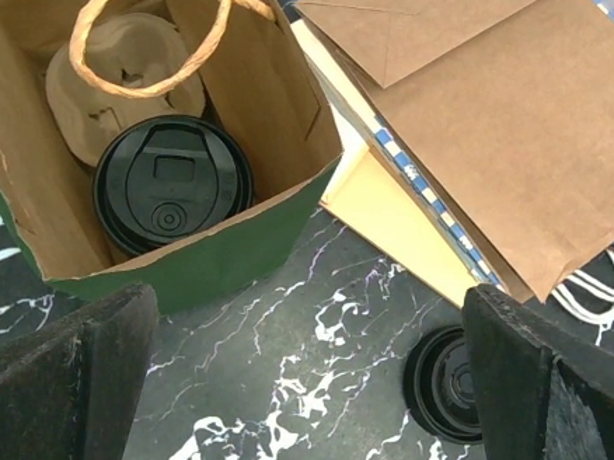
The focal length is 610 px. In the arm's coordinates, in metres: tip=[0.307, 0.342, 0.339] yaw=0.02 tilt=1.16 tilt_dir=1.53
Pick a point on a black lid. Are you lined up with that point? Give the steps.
Black lid: at (173, 183)
Where the gripper would land, going straight down: (255, 367)
Error right in the image ≈ -0.054 m
Error up in the image ≈ 0.095 m
Image right, in the arm's axes = (cos(yaw), sin(yaw)) = (cos(0.02), sin(0.02)) = (1.000, 0.020)
Image up, in the arm's axes = (-sin(yaw), cos(yaw)) = (-0.020, 1.000)
Move = error right · image right + error up · image up = -0.054 · (1.000, 0.020) + 0.095 · (-0.020, 1.000) = (-0.056, 0.094) m
New position = tip + move = (0.307, 0.342) + (-0.056, 0.094) = (0.251, 0.436) m
Length of the move = √((-0.056)² + 0.094²) = 0.109 m
Lined up (within 0.02 m)? 0.109 ≥ 0.02, so no
